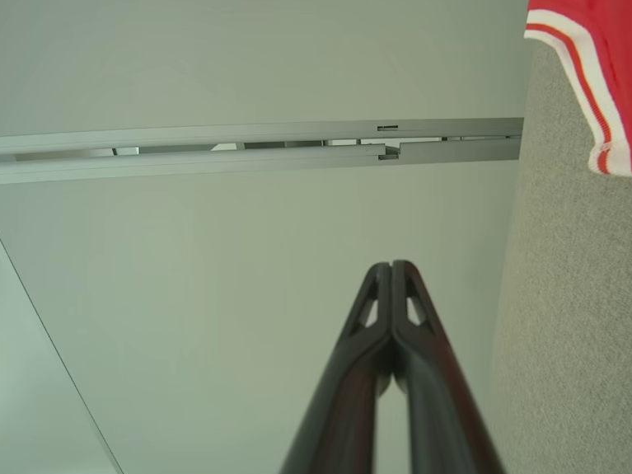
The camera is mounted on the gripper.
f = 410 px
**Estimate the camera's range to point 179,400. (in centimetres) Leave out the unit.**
71.5

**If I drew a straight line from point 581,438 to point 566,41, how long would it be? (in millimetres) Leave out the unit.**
230

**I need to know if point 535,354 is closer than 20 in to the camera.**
yep

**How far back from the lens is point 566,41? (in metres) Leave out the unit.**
0.159

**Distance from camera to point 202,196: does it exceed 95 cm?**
nope

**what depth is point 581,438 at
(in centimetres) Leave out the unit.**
22.9

